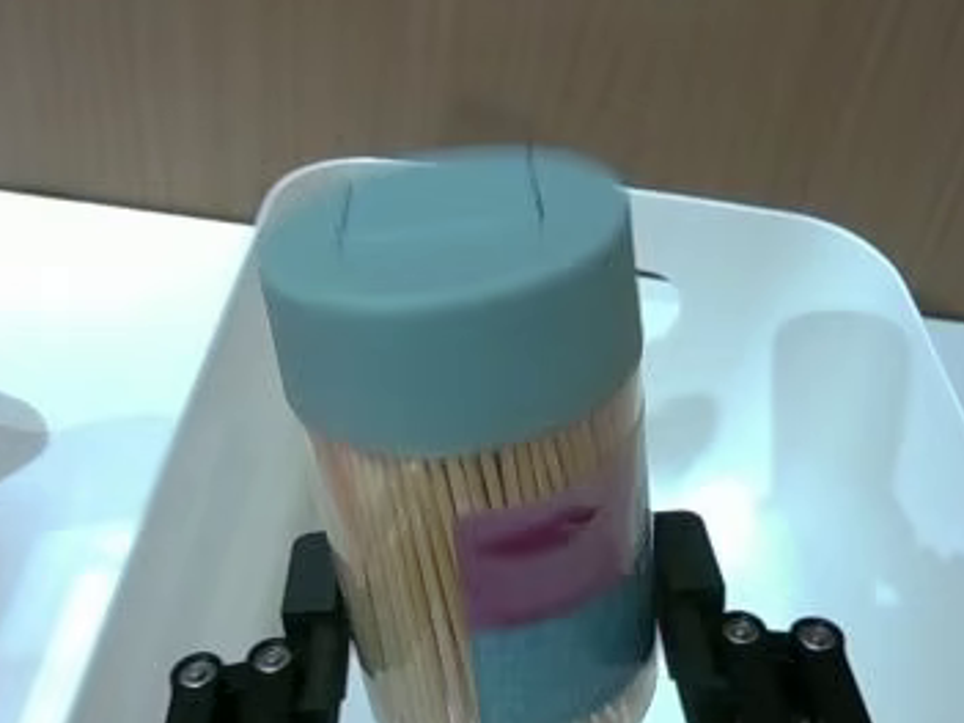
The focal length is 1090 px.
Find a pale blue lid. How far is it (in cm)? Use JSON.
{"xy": [454, 298], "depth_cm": 11.0}
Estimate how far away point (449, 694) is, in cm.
13.6
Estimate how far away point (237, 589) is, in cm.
28.0
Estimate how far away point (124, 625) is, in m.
0.209
